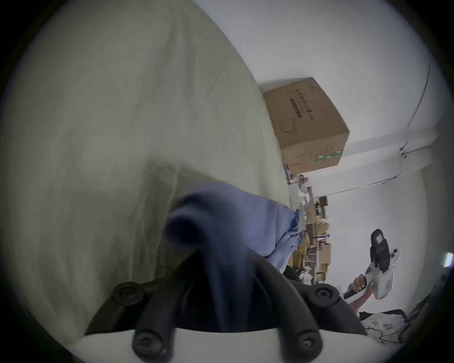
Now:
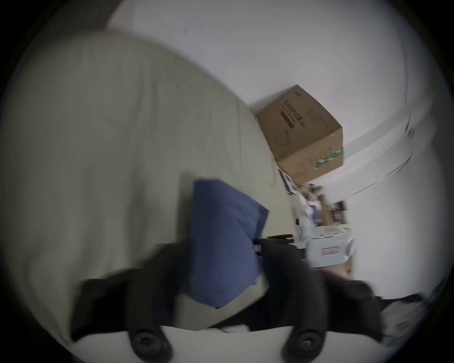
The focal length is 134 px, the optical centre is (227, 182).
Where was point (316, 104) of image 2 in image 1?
[328, 101]
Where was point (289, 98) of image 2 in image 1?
[302, 88]
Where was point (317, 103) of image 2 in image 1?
[329, 100]
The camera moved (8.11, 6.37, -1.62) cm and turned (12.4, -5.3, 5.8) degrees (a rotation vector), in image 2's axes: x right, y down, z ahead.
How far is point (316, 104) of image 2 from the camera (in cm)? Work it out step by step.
Same point in image 1: (328, 101)
Lens distortion: too large to triangulate
Estimated depth ≈ 70.1 cm
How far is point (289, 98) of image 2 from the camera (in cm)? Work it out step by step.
Same point in image 1: (302, 88)
Lens distortion: too large to triangulate
Estimated depth ≈ 88.5 cm
